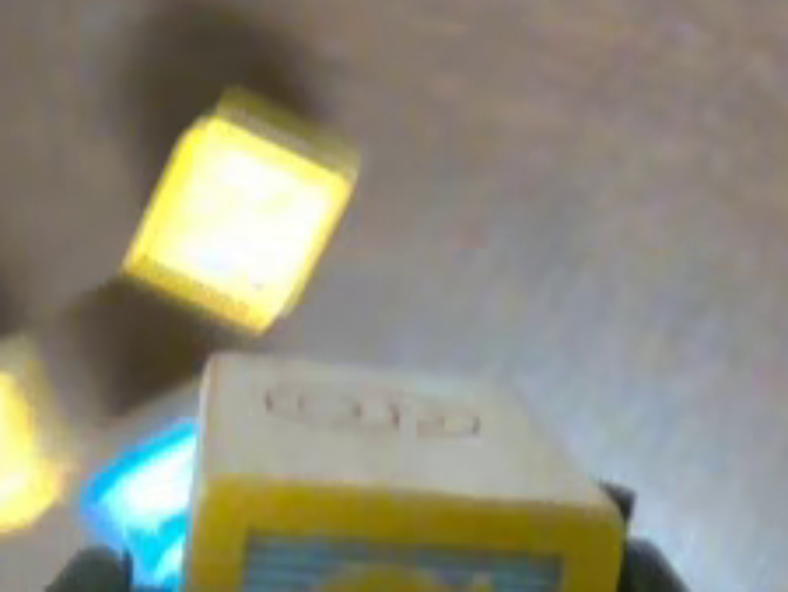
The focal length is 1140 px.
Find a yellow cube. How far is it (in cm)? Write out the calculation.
Position in the image: (253, 190)
Edges: (164, 172), (321, 251)
Span in the image = sqrt((321 - 164)^2 + (251 - 172)^2) = 176 px
True span: about 3.1 cm
Depth = focal length * true span / span in the image = 1140 * 3.1 / 176 = 20.1 cm
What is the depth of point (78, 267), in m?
0.24
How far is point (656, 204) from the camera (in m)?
0.24
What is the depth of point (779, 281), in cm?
24.5
